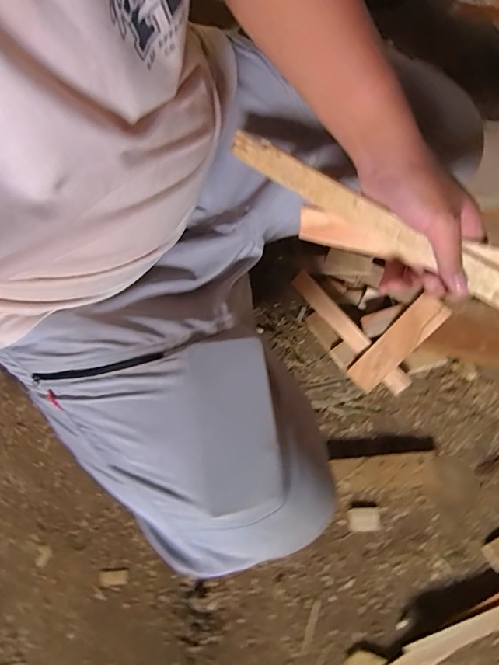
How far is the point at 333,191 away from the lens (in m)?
0.408

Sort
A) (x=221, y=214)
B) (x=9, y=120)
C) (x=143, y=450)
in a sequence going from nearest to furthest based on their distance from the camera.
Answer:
(x=9, y=120) < (x=143, y=450) < (x=221, y=214)

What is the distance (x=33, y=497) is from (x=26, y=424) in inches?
4.83

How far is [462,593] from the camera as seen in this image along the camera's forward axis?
0.682 meters

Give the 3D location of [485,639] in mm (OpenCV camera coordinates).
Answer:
(353, 459, 663)

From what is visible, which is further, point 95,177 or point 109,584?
point 109,584

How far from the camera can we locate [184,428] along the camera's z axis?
399 millimetres

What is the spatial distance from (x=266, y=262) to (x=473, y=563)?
0.597 m

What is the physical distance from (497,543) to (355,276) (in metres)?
0.490

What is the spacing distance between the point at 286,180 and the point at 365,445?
48.8cm

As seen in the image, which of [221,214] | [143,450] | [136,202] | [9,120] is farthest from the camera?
[221,214]

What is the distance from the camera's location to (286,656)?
0.667 meters

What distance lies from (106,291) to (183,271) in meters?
0.081

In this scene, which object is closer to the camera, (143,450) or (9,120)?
(9,120)

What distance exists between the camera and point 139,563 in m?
0.708

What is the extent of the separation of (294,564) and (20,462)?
0.488 meters

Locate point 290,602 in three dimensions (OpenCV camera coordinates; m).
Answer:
(0.063, 0.418, 0.687)

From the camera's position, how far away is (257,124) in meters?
0.480

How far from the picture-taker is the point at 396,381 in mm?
760

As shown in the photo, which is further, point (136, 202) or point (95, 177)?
point (136, 202)

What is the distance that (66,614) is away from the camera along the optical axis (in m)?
0.696

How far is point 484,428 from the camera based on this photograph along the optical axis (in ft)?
2.466

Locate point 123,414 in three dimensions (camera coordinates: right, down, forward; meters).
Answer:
(-0.116, 0.075, 0.406)
